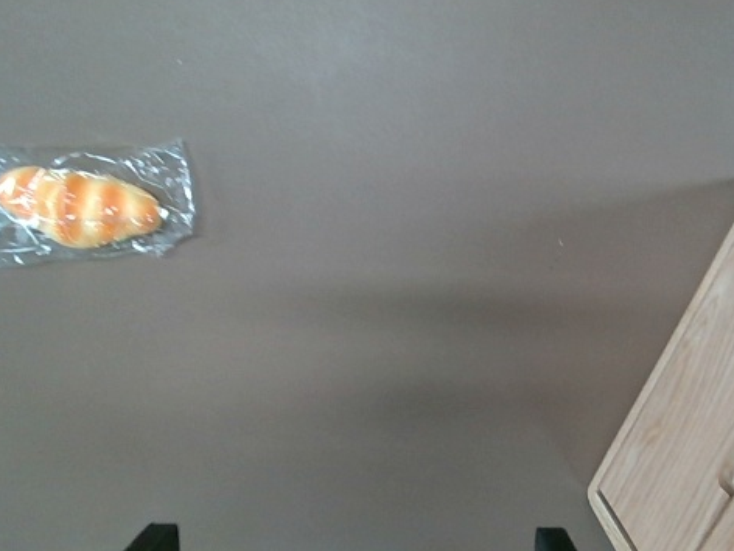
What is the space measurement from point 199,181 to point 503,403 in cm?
33.8

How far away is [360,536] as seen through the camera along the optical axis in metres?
0.59

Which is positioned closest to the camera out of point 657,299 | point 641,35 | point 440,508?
point 641,35

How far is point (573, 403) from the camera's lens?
561 millimetres

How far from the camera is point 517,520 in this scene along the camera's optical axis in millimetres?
589

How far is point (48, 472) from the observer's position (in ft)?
1.89

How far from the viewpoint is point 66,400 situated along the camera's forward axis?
561 mm

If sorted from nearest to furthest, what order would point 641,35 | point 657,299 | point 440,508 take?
point 641,35 → point 657,299 → point 440,508

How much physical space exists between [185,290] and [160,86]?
6.66 inches

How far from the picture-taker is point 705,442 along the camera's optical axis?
17.33 inches

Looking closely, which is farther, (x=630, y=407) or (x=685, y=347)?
(x=630, y=407)

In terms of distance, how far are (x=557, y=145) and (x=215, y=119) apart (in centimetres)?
28.6

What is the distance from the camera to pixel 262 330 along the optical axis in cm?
54.7

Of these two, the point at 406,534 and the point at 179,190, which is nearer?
the point at 179,190

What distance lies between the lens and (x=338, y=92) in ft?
1.65

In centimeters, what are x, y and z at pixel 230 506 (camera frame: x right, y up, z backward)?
(-13.3, -22.7, -58.5)

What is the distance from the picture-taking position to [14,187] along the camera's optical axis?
0.50 meters

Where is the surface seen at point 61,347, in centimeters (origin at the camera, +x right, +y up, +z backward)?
(-27.3, -6.6, -55.0)

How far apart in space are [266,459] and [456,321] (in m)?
0.23

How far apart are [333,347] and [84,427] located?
0.25 m

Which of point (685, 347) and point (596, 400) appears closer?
point (685, 347)

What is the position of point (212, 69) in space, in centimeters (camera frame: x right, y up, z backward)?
(-12.4, 16.5, -50.2)

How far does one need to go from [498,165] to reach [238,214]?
0.23 meters
